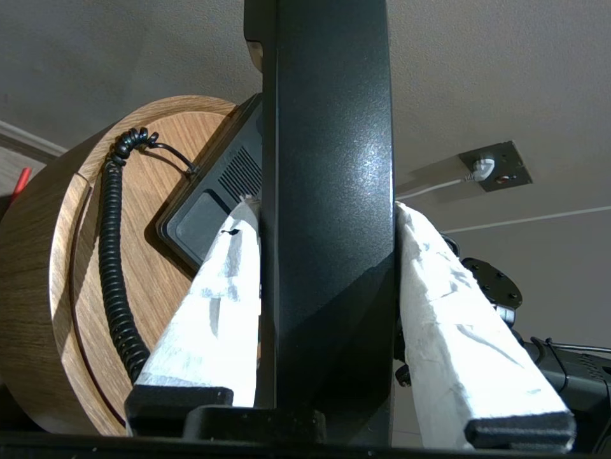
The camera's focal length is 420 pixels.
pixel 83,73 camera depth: 550 millimeters
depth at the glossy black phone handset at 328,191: 104 millimeters
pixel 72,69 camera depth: 542 millimeters
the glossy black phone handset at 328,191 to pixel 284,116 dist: 22 millimeters
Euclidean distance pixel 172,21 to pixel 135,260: 283 millimeters
